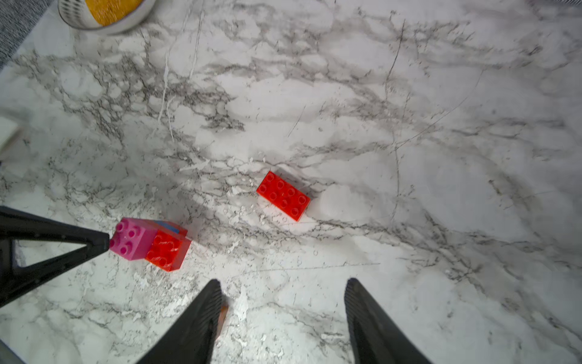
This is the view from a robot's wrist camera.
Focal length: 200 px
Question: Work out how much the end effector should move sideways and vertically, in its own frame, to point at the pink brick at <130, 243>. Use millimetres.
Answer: The gripper should go 156 millimetres to the left and 60 millimetres down.

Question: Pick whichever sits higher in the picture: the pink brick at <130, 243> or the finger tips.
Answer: The pink brick at <130, 243> is higher in the picture.

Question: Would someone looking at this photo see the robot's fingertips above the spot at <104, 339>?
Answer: Yes.

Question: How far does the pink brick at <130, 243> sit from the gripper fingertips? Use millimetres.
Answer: About 191 millimetres straight-line.

